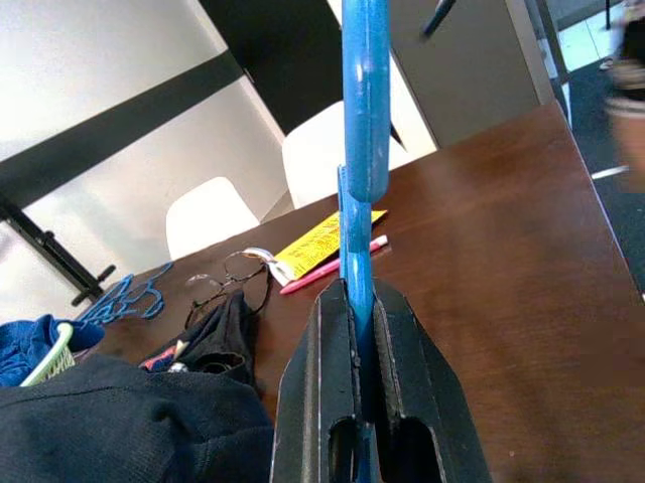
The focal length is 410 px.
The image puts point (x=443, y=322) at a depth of 11 inches.
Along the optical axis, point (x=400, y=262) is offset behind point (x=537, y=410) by 7 inches.
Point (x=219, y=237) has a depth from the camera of 37 inches.
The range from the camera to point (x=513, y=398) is 8 inches.
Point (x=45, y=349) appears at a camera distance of 20 inches.
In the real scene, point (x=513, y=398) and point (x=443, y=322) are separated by 3 inches, point to point.
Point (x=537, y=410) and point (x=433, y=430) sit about 7 inches from each other.
